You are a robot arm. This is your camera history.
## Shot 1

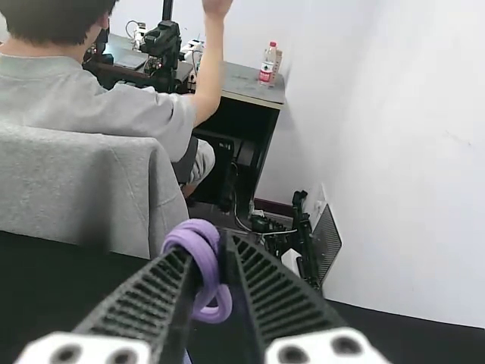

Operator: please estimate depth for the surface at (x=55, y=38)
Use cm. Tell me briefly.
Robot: Estimated at 59.3 centimetres.
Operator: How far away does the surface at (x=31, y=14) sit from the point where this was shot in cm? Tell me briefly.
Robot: Depth: 56.5 centimetres.
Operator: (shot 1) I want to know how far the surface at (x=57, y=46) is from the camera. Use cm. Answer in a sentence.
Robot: The camera is 60.3 centimetres from the surface at (x=57, y=46).
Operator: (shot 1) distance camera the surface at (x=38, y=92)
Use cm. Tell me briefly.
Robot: Somewhere near 56.1 centimetres.
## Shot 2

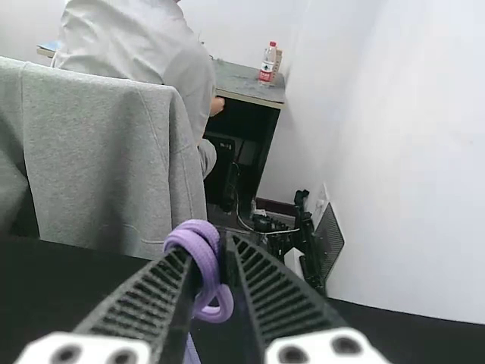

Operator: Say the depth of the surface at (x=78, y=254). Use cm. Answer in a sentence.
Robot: It's 54.2 centimetres away.
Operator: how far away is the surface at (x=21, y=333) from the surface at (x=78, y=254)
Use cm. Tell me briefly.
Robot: Best guess: 13.8 centimetres.
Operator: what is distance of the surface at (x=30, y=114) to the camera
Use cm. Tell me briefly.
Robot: Approximately 54.5 centimetres.
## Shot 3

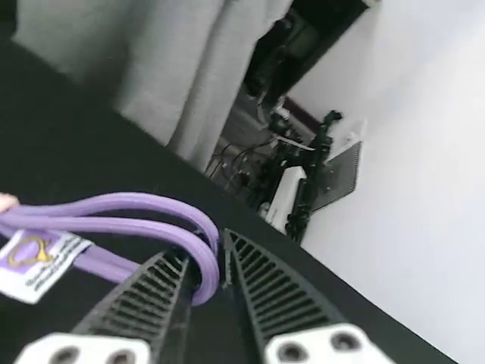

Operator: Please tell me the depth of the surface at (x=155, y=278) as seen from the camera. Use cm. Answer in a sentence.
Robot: Its depth is about 10.4 centimetres.
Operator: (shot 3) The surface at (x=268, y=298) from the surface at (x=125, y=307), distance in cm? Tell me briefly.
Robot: Estimated: 3.9 centimetres.
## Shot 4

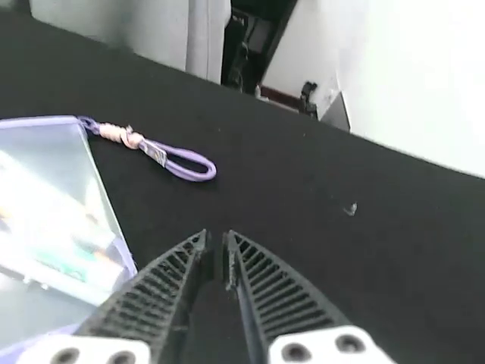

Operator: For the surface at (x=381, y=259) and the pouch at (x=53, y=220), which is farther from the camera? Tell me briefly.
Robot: the surface at (x=381, y=259)
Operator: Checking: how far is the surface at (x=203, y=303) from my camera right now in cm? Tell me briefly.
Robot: About 29.1 centimetres.
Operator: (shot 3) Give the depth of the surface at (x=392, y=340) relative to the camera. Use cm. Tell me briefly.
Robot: Looks like 49.8 centimetres.
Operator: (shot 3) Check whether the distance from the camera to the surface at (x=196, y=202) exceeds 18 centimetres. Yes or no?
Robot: yes
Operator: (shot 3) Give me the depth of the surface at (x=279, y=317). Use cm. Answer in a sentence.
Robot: The camera is 8.9 centimetres from the surface at (x=279, y=317).
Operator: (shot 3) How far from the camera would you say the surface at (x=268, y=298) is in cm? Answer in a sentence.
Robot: I'd say 9.5 centimetres.
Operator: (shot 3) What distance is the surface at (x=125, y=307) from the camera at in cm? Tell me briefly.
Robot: Close to 9.3 centimetres.
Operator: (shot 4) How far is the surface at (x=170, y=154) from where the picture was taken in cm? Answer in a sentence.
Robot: I'd say 39.1 centimetres.
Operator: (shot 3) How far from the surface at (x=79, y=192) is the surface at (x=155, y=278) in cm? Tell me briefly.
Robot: About 28.6 centimetres apart.
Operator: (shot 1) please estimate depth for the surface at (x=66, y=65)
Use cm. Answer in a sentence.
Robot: The surface at (x=66, y=65) sits about 58.2 centimetres away.
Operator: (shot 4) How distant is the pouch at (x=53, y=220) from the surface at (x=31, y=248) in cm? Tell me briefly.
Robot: Approximately 2.9 centimetres.
